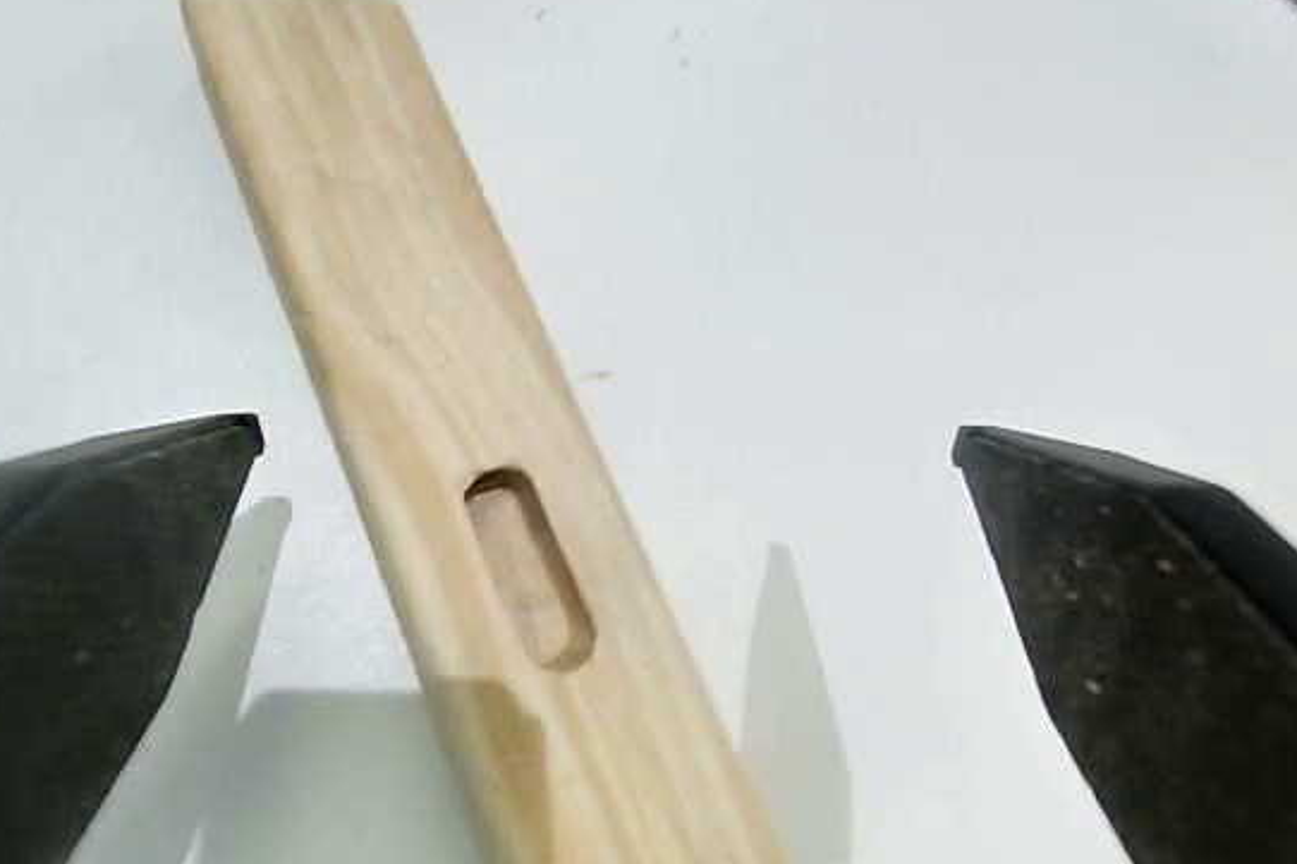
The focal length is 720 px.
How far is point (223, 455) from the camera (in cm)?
8.9
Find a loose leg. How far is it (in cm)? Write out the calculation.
Position in the image: (448, 422)
Edges: (362, 515), (580, 417)
Size in pixels = √((580 - 362)² + (515 - 417)²) = 239 px
True size ≈ 3.7 cm
Distance = focal length · true size / size in pixels = 720 · 3.7 / 239 = 11.1 cm
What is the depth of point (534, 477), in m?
0.12
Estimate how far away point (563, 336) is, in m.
0.14
